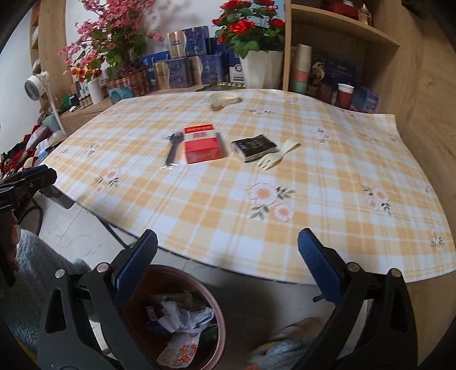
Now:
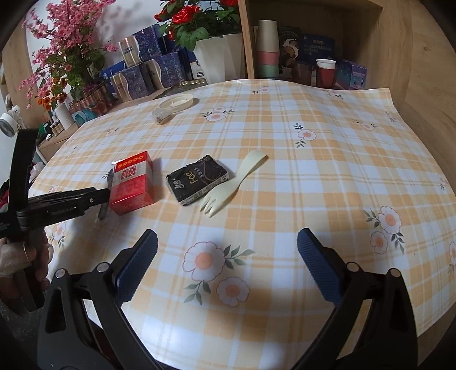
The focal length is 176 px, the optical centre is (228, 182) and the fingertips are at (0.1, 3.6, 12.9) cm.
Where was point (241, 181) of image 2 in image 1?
[284, 154]
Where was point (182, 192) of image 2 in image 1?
[247, 152]
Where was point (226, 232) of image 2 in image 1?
[277, 179]
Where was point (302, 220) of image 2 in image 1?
[323, 181]
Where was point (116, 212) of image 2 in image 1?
[187, 160]
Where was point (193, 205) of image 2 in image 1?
[252, 162]
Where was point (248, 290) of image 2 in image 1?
[293, 212]
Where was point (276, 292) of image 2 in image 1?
[310, 216]
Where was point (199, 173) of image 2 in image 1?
[258, 143]
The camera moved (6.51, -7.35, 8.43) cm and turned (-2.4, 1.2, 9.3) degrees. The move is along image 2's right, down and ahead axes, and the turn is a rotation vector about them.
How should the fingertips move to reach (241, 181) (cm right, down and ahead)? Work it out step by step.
In image 1: (284, 154)
Lens distortion: small
With the camera's turn undone = (284, 154) rotated by (2.4, -1.2, -9.3) degrees = (275, 138)
Disparity in y = 138 − 181 = -43 px
Pixels from centre = 138 − 182 = -44 px
Depth = (focal length × move down − pixels from centre × move ahead) ÷ disparity = (176 × (-7.35) − (-44) × 8.43) ÷ (-43) = (-1293.6 − (-370.92)) ÷ (-43) = -922.68 ÷ (-43) = 21.5 cm
Right of the camera = (x − centre x) × depth ÷ focal length = (241 − 228) × 21.5 ÷ 176 = 1.6 cm
Down from the camera = (y − centre y) × depth ÷ focal length = (181 − 182) × 21.5 ÷ 176 = -0.1 cm
Offset = (right, down, depth) − fingertips = (1.6, -0.1, 21.5) − (0.1, 3.6, 12.9) = (1.5, -3.7, 8.6) cm
Between the fingers? no
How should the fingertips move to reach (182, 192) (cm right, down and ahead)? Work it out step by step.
In image 1: (247, 152)
Lens distortion: small
With the camera's turn undone = (247, 152) rotated by (2.4, -1.2, -9.3) degrees = (238, 142)
Disparity in x = 238 − 182 = 56 px
Pixels from centre = 238 − 228 = 10 px
Depth = (focal length × move right − pixels from centre × move ahead) ÷ disparity = (176 × 6.51 − 10 × 8.43) ÷ 56 = (1145.76 − 84.3) ÷ 56 = 1061.46 ÷ 56 = 19.0 cm
Right of the camera = (x − centre x) × depth ÷ focal length = (182 − 228) × 19.0 ÷ 176 = -5.0 cm
Down from the camera = (y − centre y) × depth ÷ focal length = (192 − 182) × 19.0 ÷ 176 = 1.1 cm
Offset = (right, down, depth) − fingertips = (-5.0, 1.1, 19.0) − (0.1, 3.6, 12.9) = (-5.1, -2.5, 6.1) cm
Between the fingers? no
